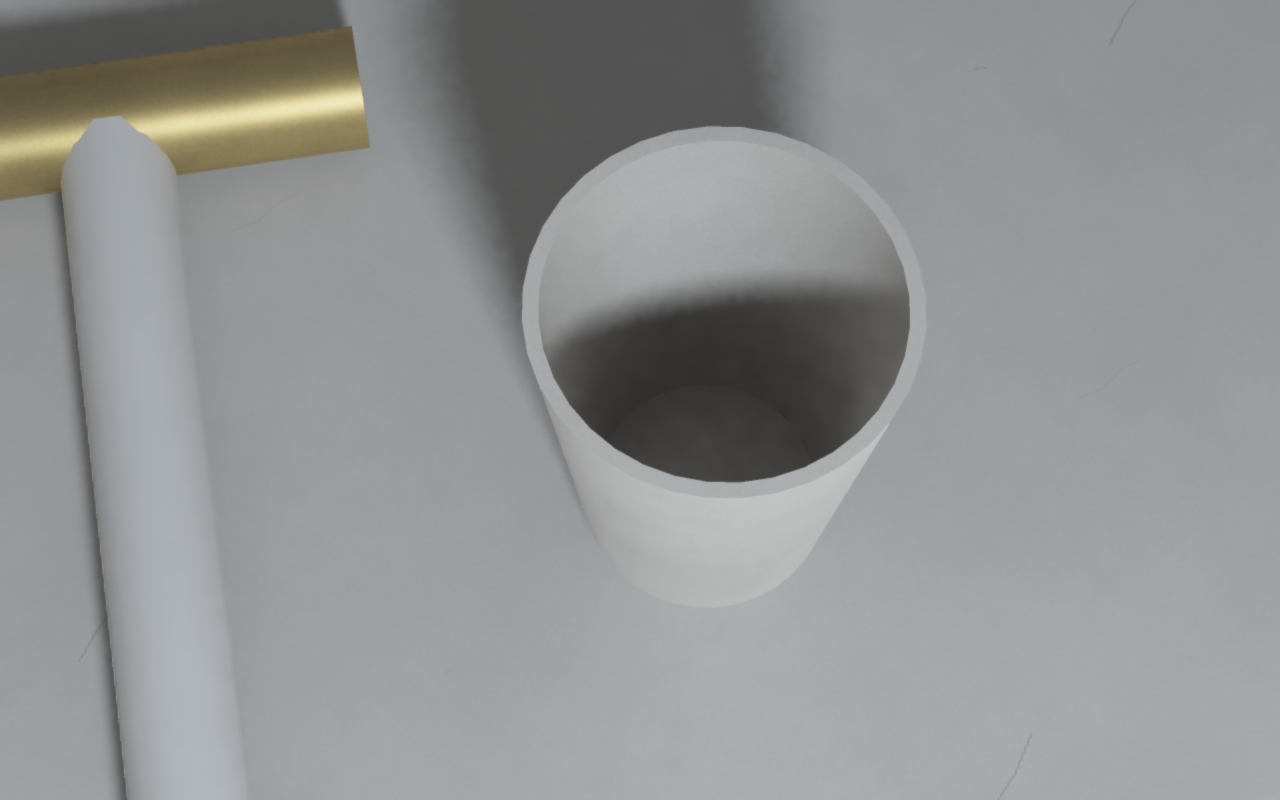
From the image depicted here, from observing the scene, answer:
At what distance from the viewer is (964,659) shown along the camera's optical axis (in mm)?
629

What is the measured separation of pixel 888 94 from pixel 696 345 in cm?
8.6

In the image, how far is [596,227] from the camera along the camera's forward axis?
0.57 m

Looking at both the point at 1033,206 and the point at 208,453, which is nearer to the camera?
the point at 208,453

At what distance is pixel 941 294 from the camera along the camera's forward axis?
659 mm

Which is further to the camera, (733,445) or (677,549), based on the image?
(733,445)

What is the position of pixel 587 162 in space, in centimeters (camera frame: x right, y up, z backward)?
(-1.2, 5.3, -67.0)

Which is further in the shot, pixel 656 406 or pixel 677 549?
pixel 656 406

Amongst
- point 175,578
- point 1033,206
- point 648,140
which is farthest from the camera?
point 1033,206

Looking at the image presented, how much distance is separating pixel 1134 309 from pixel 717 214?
120 millimetres

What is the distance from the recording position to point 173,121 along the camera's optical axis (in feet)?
2.12

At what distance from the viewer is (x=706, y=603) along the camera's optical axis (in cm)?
62.8

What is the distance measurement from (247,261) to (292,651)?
3.56 inches

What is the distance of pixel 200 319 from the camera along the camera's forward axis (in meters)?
0.66

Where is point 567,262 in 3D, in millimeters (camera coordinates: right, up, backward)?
(-14, 26, -567)

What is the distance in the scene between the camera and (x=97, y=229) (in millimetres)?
635

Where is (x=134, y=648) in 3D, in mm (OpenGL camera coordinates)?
(-102, -50, -602)

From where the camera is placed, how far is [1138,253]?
2.178 feet

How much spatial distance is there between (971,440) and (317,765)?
15.6 centimetres

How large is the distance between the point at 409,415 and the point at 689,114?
95 millimetres

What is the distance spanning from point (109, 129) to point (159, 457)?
7.7 centimetres

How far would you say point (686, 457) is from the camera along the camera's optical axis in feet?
2.10

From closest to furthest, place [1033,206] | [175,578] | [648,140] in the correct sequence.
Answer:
[648,140], [175,578], [1033,206]
